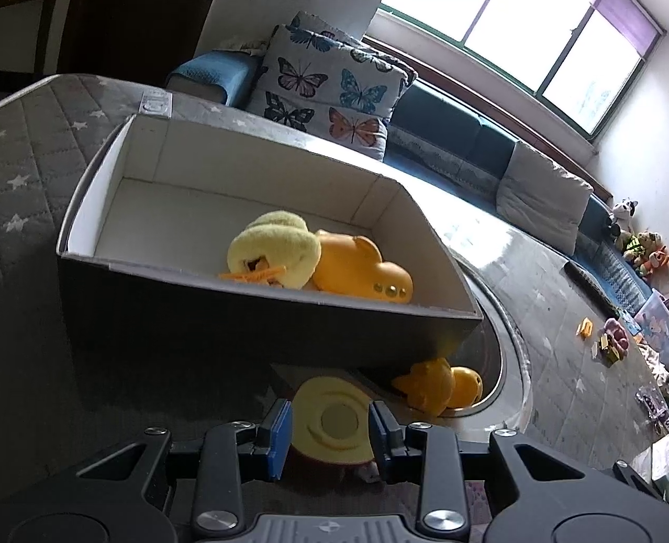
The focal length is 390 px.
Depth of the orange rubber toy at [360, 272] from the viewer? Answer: ~1.0 ft
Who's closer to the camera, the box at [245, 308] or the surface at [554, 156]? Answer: The box at [245, 308]
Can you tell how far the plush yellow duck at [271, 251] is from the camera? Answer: ~0.8 ft
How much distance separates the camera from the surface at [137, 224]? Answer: ~0.9 ft
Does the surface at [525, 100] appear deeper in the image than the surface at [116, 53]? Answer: Yes
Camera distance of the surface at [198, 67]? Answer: ~3.6 ft
